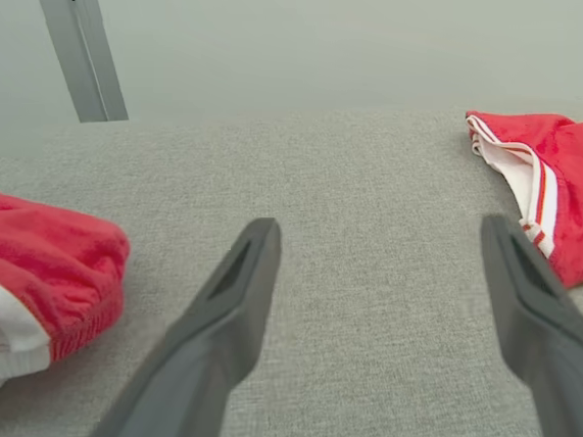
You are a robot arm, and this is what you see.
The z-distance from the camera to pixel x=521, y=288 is 3 inches.
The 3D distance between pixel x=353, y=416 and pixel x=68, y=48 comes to 28 inches.
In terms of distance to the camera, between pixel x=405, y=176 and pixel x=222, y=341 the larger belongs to pixel x=405, y=176.
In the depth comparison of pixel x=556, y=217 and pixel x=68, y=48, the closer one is pixel x=556, y=217.
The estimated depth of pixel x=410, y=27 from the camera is 29 inches.
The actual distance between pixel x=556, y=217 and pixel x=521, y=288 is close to 9 inches.
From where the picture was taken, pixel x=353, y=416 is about 8 inches away.
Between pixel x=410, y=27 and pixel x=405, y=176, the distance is 18 inches.
